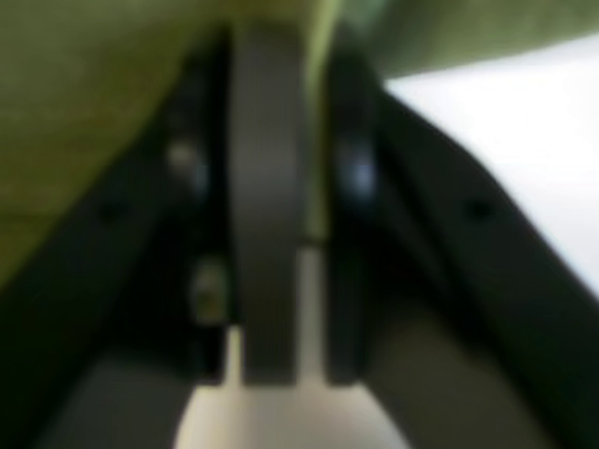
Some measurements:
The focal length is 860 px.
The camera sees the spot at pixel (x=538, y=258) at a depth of 78 millimetres.
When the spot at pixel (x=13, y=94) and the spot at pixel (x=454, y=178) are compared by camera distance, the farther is the spot at pixel (x=13, y=94).
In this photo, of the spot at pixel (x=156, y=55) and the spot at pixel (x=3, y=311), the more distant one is the spot at pixel (x=156, y=55).
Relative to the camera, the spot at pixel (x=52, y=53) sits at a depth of 128 millimetres.
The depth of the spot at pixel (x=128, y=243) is 79 millimetres.
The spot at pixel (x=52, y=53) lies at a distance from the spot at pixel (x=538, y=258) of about 83 millimetres.
